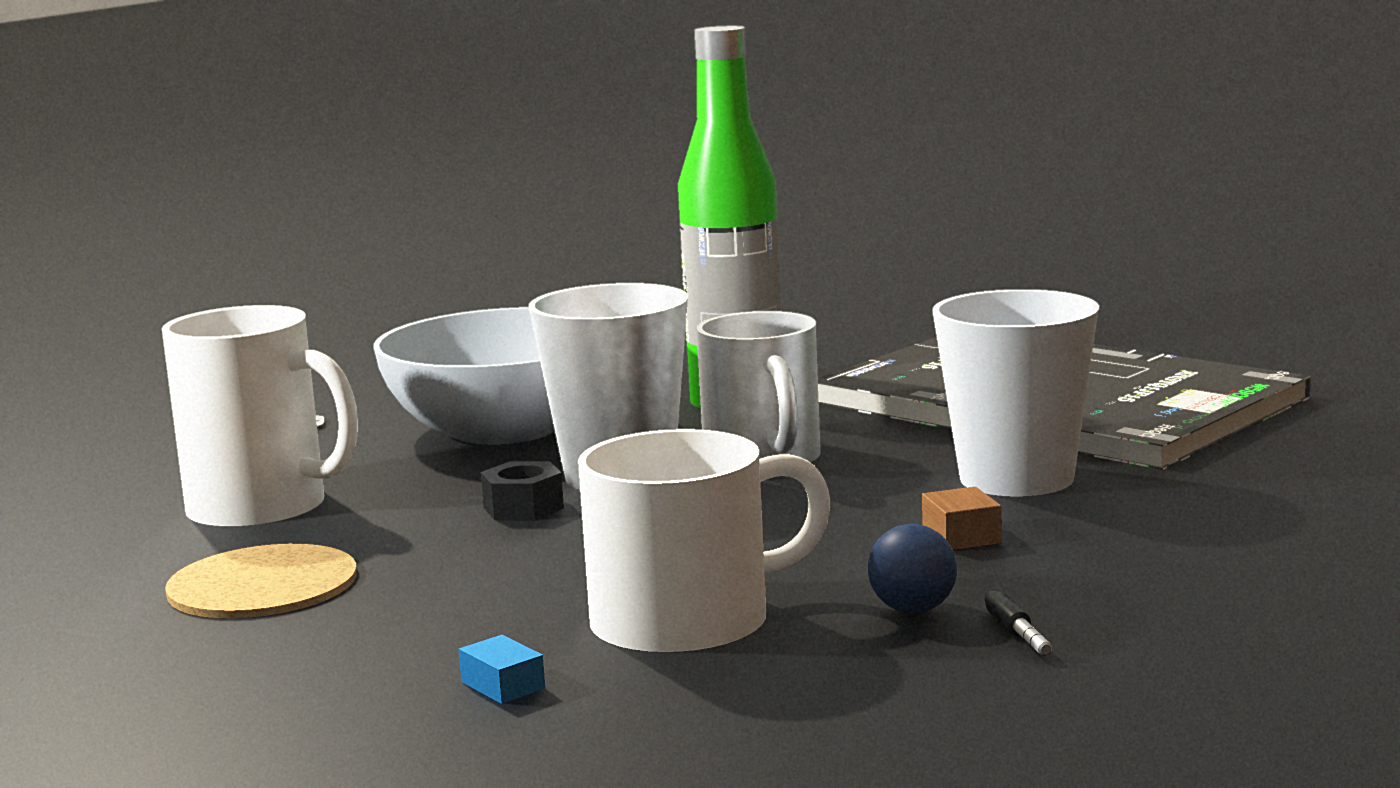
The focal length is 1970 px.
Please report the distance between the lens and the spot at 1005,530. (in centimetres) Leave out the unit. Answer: 98.5
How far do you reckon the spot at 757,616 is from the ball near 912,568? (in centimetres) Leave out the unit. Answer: 7.2
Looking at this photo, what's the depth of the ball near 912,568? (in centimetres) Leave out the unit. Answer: 86.4
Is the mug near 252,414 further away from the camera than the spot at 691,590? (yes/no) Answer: Yes.
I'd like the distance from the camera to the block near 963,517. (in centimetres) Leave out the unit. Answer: 95.8
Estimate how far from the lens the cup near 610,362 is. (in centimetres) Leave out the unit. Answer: 104.6
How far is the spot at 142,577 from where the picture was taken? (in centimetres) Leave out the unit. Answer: 98.4
